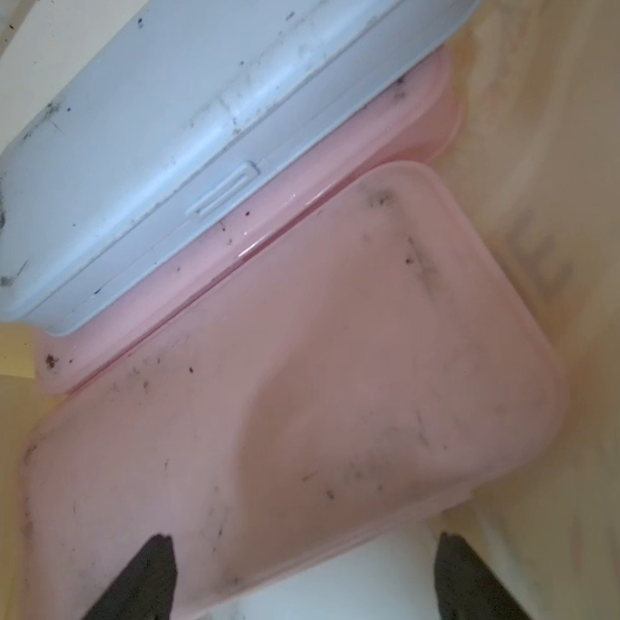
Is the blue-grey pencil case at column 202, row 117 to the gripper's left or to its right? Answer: left
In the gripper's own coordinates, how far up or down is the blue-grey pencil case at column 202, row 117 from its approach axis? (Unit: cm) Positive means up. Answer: +8.0
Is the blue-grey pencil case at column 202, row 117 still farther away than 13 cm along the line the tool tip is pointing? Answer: nope
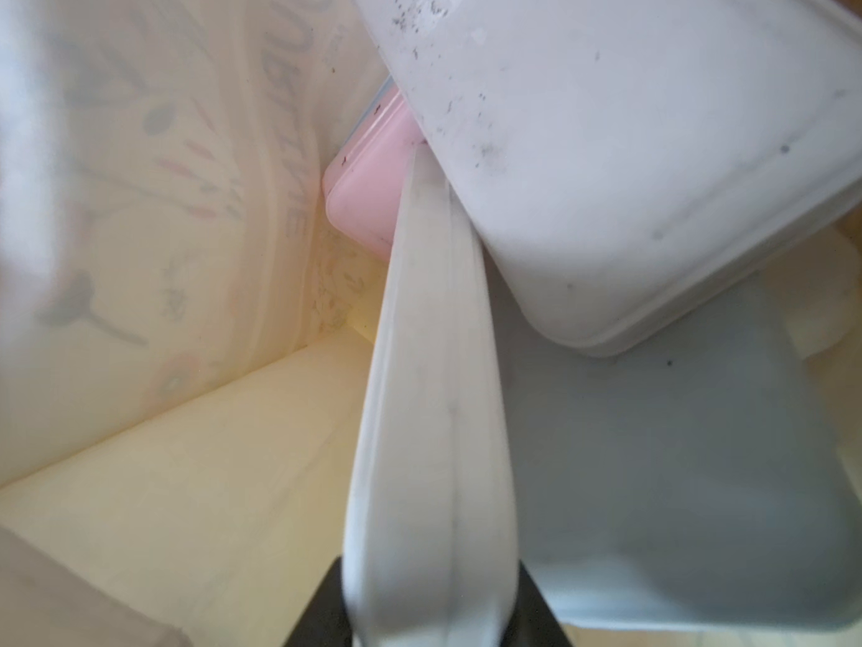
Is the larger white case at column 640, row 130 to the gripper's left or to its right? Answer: right
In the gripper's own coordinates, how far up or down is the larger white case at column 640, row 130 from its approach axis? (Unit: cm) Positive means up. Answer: +8.5
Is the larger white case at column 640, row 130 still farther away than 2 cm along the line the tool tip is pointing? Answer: yep
